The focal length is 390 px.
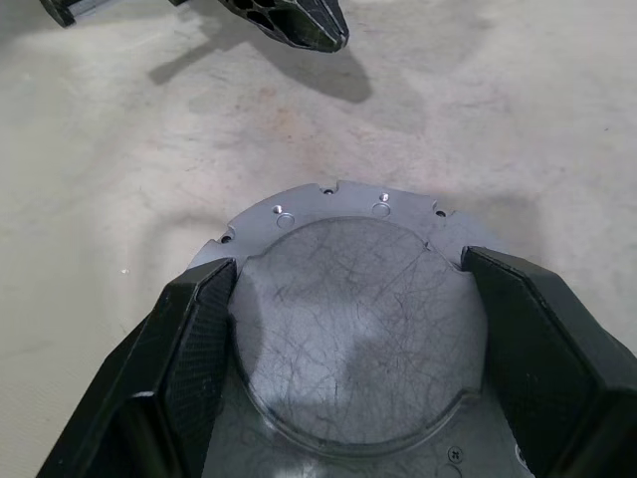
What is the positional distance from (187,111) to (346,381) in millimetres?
132

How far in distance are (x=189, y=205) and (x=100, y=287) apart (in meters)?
0.040

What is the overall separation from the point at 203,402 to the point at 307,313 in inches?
1.18

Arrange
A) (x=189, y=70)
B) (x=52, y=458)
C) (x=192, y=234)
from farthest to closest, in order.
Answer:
(x=189, y=70)
(x=192, y=234)
(x=52, y=458)

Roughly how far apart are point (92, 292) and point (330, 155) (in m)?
0.094

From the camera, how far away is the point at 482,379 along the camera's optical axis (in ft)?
0.274

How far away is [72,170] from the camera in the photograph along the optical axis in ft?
0.492

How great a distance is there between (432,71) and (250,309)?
131mm

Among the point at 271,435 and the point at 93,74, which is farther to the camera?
the point at 93,74

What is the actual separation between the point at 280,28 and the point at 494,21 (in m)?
0.104

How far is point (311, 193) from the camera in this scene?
11.7cm

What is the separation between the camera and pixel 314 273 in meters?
0.099

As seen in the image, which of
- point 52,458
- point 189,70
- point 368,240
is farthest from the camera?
point 189,70

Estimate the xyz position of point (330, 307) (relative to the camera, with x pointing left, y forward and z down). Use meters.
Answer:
(-0.004, 0.093, 0.016)

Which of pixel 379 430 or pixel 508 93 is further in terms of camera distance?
pixel 508 93

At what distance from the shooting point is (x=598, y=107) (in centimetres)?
14.9

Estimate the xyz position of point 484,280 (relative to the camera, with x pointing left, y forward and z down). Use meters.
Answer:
(-0.040, 0.092, 0.010)

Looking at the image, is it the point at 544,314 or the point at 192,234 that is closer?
the point at 544,314

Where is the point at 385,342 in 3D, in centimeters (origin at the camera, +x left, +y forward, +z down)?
(-1.6, 8.8, 2.3)

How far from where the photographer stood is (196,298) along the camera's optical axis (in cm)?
7.6

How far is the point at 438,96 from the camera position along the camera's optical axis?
0.159 meters

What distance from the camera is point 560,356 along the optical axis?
2.50 inches

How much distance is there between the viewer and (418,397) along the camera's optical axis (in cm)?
8.1
